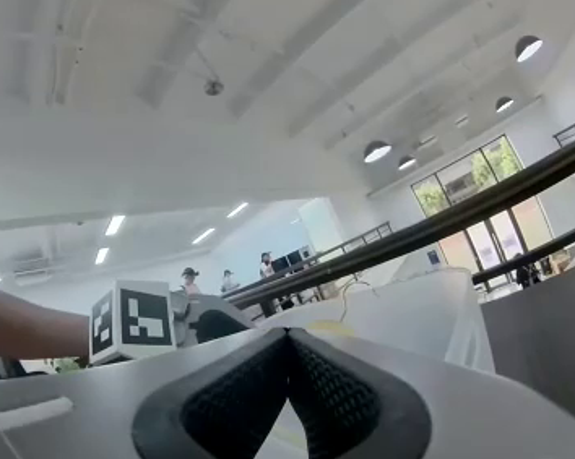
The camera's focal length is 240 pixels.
### How far is pixel (x=275, y=175) from where the picture was taken?
[1] 952 cm
[2] 442 cm
2

### Distance of pixel (x=124, y=299) from camera < 30 cm?
[1] No
[2] Yes
2

### At what distance from the camera does pixel (x=184, y=195) appear?
[1] 289 cm
[2] 159 cm
1

